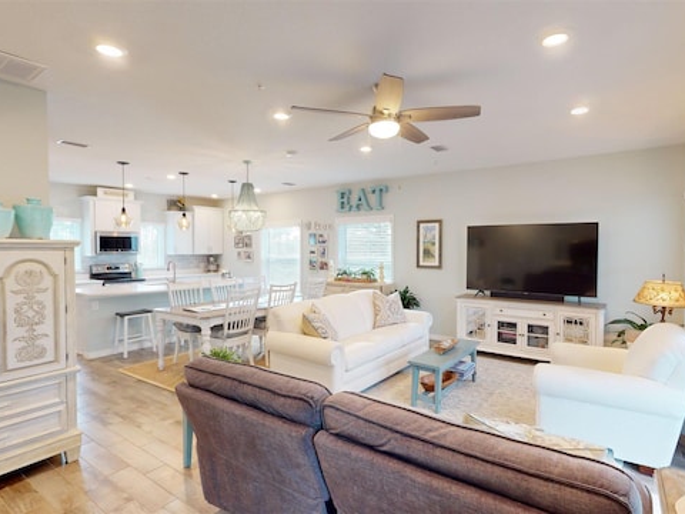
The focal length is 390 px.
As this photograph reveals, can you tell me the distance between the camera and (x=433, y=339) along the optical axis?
6034mm

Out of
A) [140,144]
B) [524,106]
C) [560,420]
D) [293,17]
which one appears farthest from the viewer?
[140,144]

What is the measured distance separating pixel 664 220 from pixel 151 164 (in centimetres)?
660

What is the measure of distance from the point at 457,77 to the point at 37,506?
3.71 metres

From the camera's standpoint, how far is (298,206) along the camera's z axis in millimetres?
7806

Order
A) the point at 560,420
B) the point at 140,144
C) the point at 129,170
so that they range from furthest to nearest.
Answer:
the point at 129,170, the point at 140,144, the point at 560,420

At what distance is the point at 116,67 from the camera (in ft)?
8.61

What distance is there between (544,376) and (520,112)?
7.16 ft

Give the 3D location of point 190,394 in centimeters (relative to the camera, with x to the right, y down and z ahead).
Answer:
(-74, 68, 196)

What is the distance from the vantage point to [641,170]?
175 inches

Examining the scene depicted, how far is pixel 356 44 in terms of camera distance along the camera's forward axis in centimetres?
226

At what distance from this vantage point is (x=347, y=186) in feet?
23.1

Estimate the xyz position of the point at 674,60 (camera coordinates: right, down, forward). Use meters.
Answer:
(2.09, -1.23, 2.34)

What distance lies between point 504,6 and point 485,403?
3217 millimetres

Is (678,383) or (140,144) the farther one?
(140,144)

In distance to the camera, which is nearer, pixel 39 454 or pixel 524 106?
pixel 39 454

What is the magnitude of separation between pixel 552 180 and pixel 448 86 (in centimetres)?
303

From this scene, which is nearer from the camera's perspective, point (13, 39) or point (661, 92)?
point (13, 39)

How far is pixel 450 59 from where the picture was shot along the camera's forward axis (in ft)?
7.86

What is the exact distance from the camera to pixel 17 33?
2.24 meters

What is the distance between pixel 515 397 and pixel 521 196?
2819mm

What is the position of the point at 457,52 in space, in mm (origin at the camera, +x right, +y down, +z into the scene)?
(697, -1234, 2312)

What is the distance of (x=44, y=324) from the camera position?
2.71 meters
